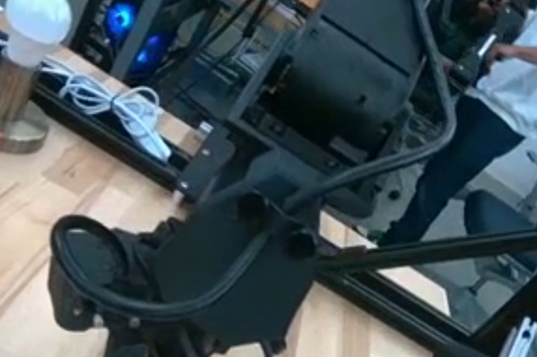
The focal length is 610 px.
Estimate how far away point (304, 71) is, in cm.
28.8
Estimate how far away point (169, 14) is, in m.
2.300
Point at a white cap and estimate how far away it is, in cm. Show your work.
Pixel: (36, 4)
Edge pixels: (10, 23), (70, 23)
Apparent span = 70 - 10 = 60 px
Actual span ~ 5.3 cm
Depth = focal length * actual span / apparent span = 610 * 5.3 / 60 = 53.9 cm
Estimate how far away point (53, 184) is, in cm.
59.8
